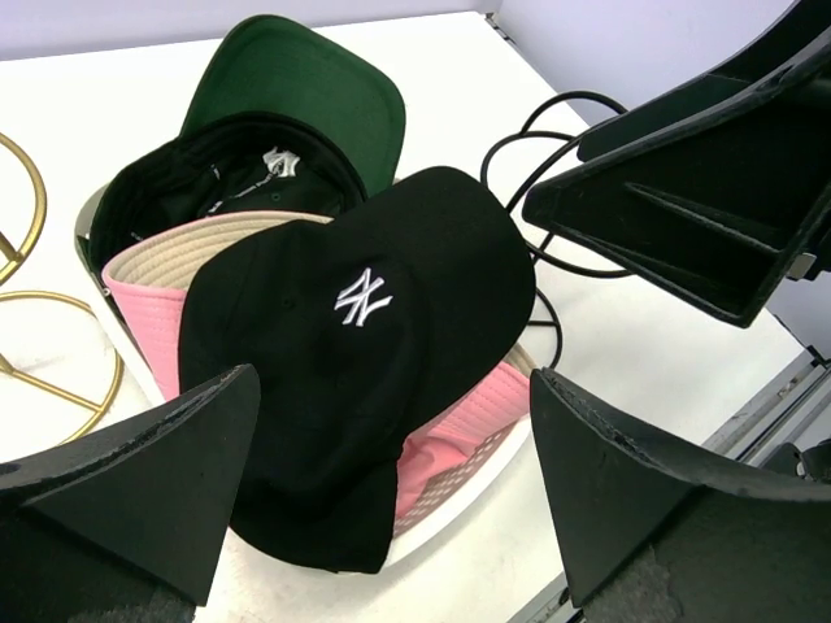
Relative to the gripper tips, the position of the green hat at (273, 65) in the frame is higher.
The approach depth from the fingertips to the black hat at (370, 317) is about 11.0 cm.
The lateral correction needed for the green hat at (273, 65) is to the left.
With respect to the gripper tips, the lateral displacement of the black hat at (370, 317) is 2.2 cm to the left.
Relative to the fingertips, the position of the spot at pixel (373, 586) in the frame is lower.
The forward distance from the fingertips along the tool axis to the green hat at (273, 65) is 32.0 cm.
